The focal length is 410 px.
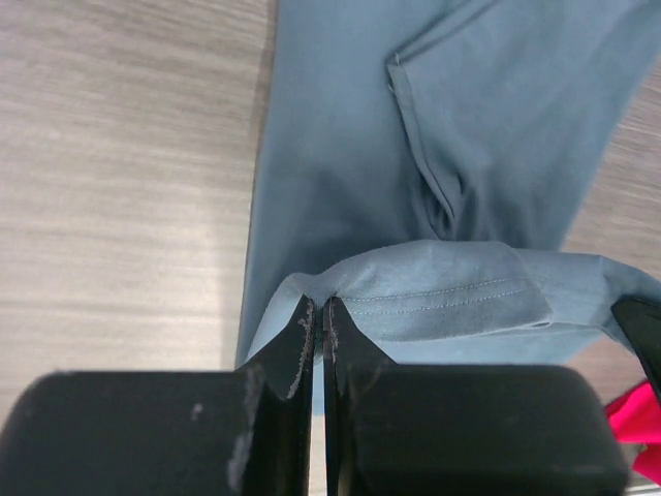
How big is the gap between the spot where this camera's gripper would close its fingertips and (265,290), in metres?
0.109

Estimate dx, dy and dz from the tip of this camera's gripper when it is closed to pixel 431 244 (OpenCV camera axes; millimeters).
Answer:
(47, -21, 27)

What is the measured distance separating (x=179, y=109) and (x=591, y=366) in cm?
42.5

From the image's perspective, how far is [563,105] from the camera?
0.798ft

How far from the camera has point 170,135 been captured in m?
0.206

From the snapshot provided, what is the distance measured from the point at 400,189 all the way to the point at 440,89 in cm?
5.9

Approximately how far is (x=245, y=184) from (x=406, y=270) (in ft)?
0.354

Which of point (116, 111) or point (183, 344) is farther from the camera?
point (183, 344)

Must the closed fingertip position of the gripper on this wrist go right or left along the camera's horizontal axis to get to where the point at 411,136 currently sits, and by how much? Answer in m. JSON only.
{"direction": "right", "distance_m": 0.047}

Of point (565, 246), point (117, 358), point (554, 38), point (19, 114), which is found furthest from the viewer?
point (565, 246)

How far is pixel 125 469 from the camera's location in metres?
0.029

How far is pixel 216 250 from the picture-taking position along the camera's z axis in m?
0.242

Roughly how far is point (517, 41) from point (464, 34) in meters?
0.032

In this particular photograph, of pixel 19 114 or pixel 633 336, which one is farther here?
pixel 633 336

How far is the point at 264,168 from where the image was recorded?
0.728 feet

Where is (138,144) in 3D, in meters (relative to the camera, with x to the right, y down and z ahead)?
(-0.098, -0.054, 0.204)

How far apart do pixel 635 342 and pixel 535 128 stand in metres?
0.133

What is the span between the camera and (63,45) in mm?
179

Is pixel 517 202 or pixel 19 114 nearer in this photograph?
pixel 19 114

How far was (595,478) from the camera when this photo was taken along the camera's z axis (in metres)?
0.029

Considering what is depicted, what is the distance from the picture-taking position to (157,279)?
24.1cm

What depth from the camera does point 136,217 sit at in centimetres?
22.1

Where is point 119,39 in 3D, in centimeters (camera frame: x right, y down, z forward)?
(-9.7, -9.6, 18.3)

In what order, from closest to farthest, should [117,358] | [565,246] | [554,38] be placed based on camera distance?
[554,38] < [117,358] < [565,246]

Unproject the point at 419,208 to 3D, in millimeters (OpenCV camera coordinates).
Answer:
(54, -26, 247)

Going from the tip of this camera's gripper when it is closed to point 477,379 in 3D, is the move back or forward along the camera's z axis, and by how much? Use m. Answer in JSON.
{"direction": "back", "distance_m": 0.116}

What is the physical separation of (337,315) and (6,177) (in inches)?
7.38
